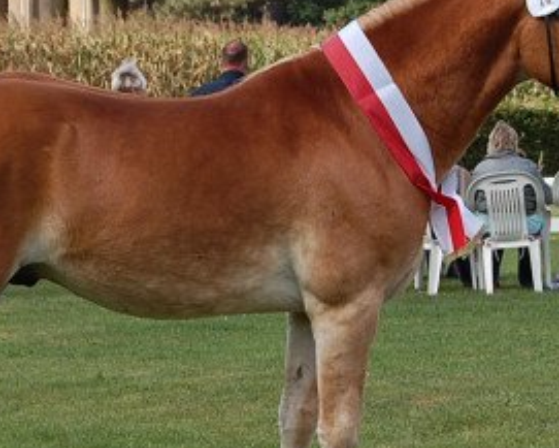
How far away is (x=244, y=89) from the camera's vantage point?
23.5ft

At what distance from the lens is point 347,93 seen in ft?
23.4

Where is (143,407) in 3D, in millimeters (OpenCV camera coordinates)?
(-775, 1045, 10850)

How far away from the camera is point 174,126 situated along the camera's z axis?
7008 millimetres

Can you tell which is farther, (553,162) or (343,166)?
(553,162)

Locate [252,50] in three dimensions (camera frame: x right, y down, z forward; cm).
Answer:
(-51, -330, 3618)

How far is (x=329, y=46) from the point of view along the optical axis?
7.22 meters

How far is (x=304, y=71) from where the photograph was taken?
718 cm

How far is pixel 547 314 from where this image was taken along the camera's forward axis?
603 inches

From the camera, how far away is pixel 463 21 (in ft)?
23.7

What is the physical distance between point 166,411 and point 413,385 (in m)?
1.71

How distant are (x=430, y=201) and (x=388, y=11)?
75cm

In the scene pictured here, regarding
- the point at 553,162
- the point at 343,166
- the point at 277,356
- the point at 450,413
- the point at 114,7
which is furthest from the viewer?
the point at 114,7

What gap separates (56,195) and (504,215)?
424 inches

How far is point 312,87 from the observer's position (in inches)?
281

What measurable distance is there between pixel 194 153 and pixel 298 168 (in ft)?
1.25

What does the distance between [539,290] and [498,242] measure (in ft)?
1.86

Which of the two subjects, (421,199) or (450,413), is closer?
(421,199)

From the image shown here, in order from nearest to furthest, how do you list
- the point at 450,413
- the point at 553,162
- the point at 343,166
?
the point at 343,166 < the point at 450,413 < the point at 553,162

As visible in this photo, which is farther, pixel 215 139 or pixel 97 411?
pixel 97 411

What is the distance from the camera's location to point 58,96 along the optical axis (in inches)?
276

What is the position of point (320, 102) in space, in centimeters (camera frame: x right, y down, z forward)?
(15, -45, 709)

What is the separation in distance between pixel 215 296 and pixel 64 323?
26.6 ft
